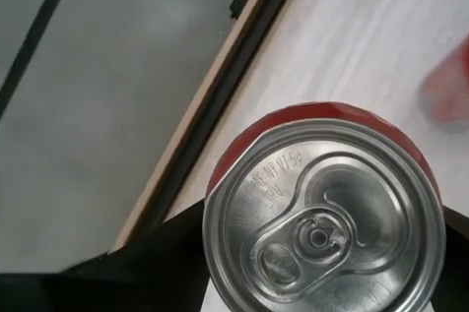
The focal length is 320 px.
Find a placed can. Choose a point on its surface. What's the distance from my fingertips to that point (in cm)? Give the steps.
Where the fingertips would meet: pixel (305, 210), depth: about 11.0 cm
Placed can: pixel (324, 231), depth: about 7.7 cm
Ahead = object depth - fingertip depth = 7.7 - 11.0 = -3.3 cm
Right of the fingertips: about 0.2 cm
Down from the fingertips: about 0.0 cm
Distance = sqrt(ahead^2 + right^2 + down^2) = sqrt((-3.3)^2 + 0.2^2 + 0.0^2) = 3.3 cm
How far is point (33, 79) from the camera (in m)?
1.079
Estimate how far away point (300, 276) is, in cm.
7.7
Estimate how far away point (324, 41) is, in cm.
31.9
